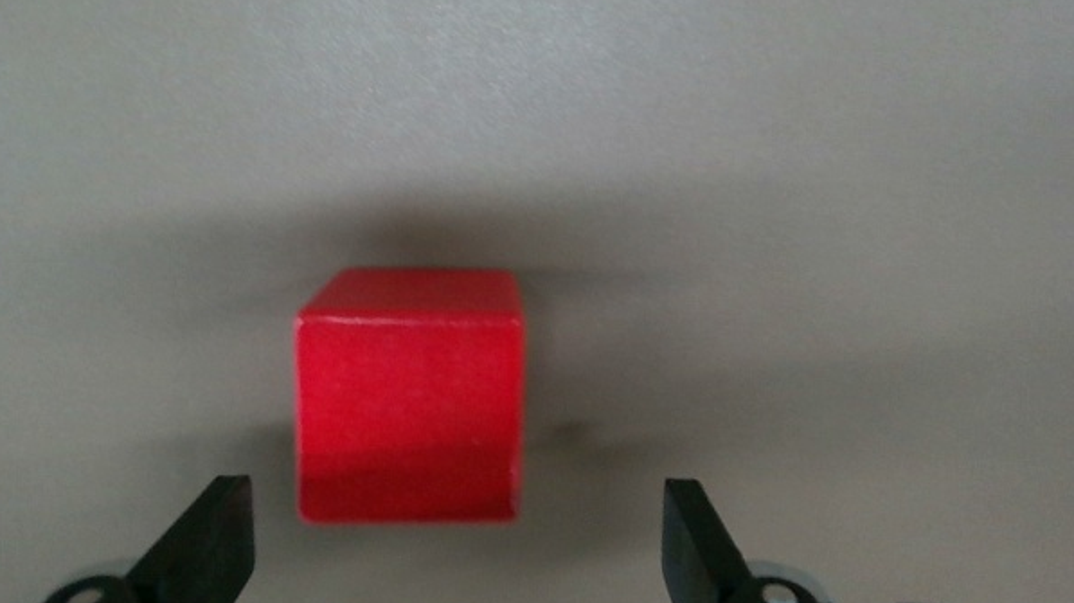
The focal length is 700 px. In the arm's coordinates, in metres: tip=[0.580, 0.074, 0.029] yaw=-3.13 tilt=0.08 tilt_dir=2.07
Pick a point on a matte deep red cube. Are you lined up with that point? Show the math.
Matte deep red cube: pixel (411, 395)
Where the gripper would land: (460, 494)
Error right in the image ≈ -0.010 m
Error up in the image ≈ 0.031 m
Image right, in the arm's axes = (cos(yaw), sin(yaw)) = (cos(-3.13), sin(-3.13)) = (-1.000, -0.012)
Image up, in the arm's axes = (-sin(yaw), cos(yaw)) = (0.012, -1.000)
Move = error right × image right + error up × image up = -0.010 × (-1.000, -0.012) + 0.031 × (0.012, -1.000) = (0.010, -0.031) m
Target = tip + move = (0.580, 0.074) + (0.010, -0.031) = (0.590, 0.043) m
Length of the move = √(0.010² + (-0.031)²) = 0.033 m
Lined up (within 0.02 m)? 0.033 ≥ 0.02, so no
